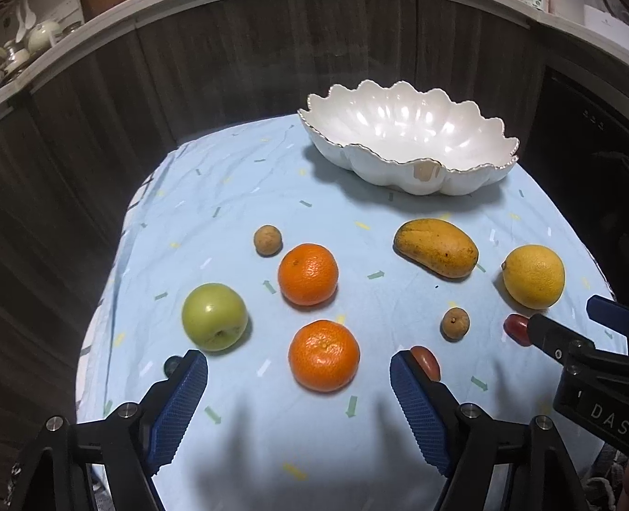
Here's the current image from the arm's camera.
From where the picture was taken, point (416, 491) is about 11.9 cm away.
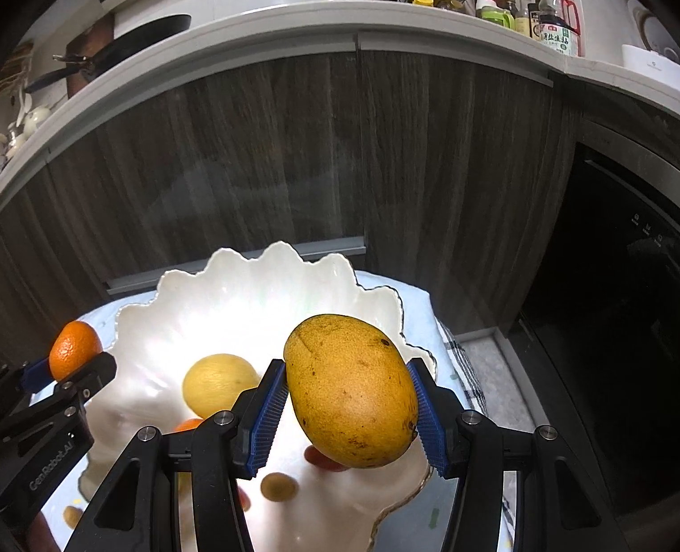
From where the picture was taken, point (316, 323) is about 11.9 cm away.
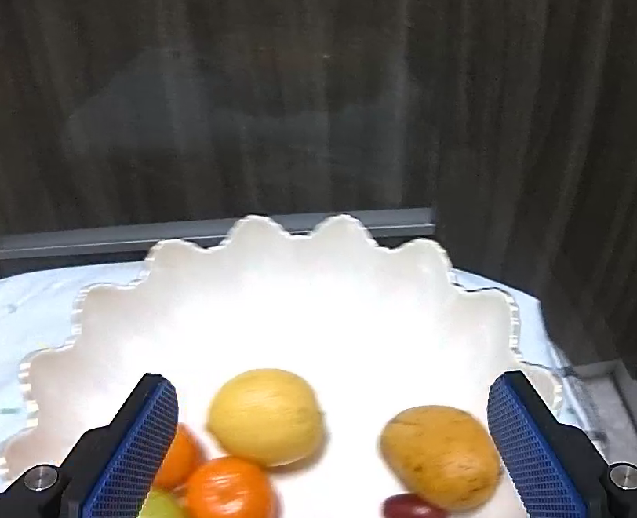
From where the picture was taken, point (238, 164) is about 49.8 cm away.
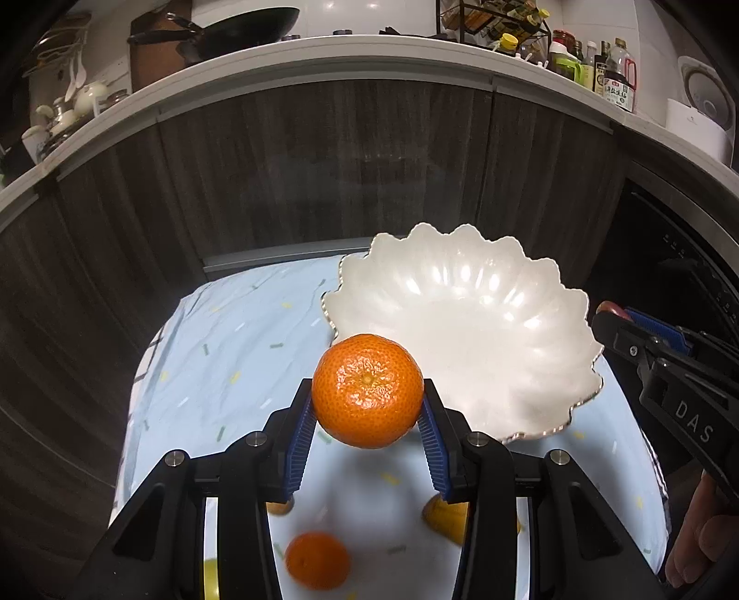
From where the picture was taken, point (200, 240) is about 49.6 cm away.
